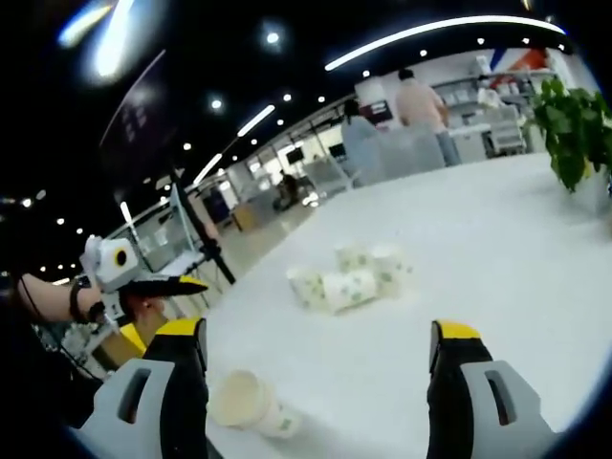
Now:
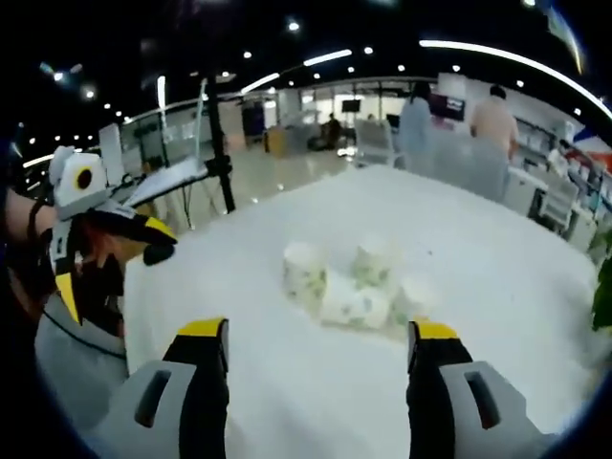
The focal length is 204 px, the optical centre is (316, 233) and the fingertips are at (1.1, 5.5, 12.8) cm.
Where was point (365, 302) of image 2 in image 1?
[355, 280]
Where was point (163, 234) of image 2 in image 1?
[198, 285]
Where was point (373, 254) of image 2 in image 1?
[347, 249]
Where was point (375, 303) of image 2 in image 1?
[363, 278]
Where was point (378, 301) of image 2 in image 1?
[364, 276]
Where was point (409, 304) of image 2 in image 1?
[383, 263]
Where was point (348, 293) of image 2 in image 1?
[340, 279]
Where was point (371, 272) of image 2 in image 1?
[352, 261]
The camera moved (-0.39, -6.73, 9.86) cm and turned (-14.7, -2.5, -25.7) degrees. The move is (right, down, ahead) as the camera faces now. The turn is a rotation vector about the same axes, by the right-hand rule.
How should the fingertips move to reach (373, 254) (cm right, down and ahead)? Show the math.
Match in image 1: (347, 249)
Lens distortion: small
Corrected for the turn = (347, 249) rotated by (14.7, 2.5, 25.7) degrees = (358, 212)
Disparity in y = 212 − 254 = -42 px
Pixels from centre = 212 − 233 = -21 px
Depth = (focal length × move down − pixels from centre × move ahead) ÷ disparity = (204 × (-6.73) − (-21) × 9.86) ÷ (-42) = (-1372.92 − (-207.06)) ÷ (-42) = -1165.86 ÷ (-42) = 27.8 cm
Right of the camera ≈ 8.0 cm
Down from the camera ≈ 3.0 cm
From the fingertips = (right, down, depth) − fingertips = (8.0, 3.0, 27.8) − (1.1, 5.5, 12.8) = (6.9, -2.5, 15.0) cm
Between the fingers? no
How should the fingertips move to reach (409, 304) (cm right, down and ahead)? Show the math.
Match in image 1: (383, 263)
Lens distortion: too large to triangulate
Depth ≈ 20.6 cm
Right of the camera ≈ 10.7 cm
Down from the camera ≈ 8.2 cm
From the fingertips = (right, down, depth) − fingertips = (10.7, 8.2, 20.6) − (1.1, 5.5, 12.8) = (9.6, 2.7, 7.8) cm
Between the fingers? no
